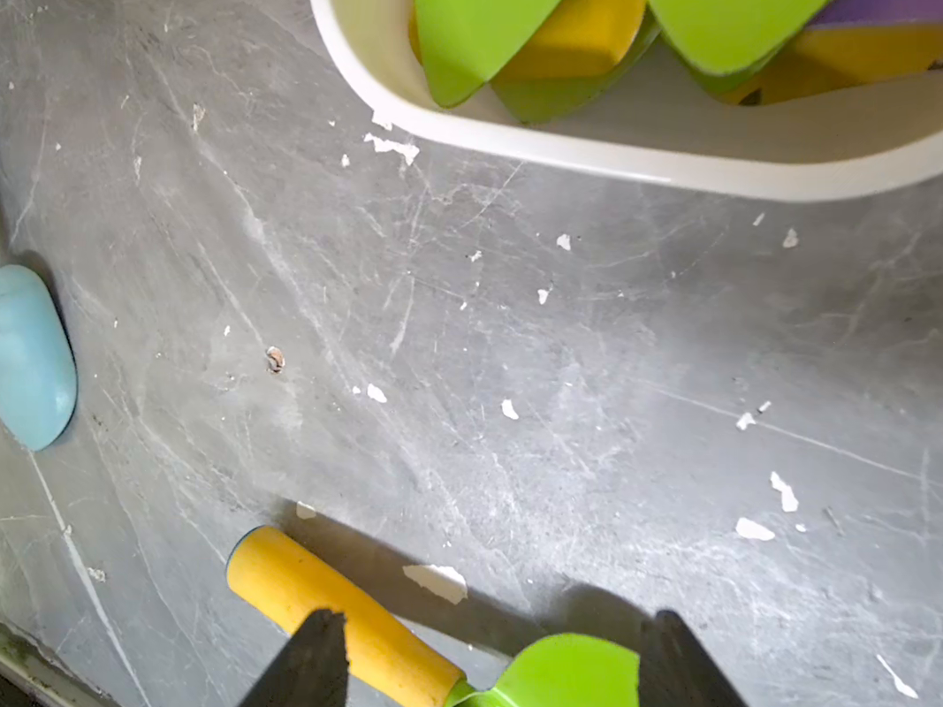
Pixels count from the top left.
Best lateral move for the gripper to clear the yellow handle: right.
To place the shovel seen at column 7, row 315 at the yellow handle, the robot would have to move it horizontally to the right in the image.
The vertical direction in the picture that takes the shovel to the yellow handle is down.
